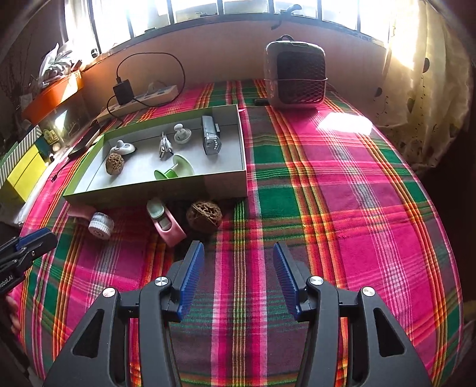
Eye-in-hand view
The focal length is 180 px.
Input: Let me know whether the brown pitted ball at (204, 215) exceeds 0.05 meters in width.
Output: nope
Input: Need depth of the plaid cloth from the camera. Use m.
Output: roughly 0.159 meters
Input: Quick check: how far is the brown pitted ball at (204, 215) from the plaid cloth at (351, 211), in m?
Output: roughly 0.142 meters
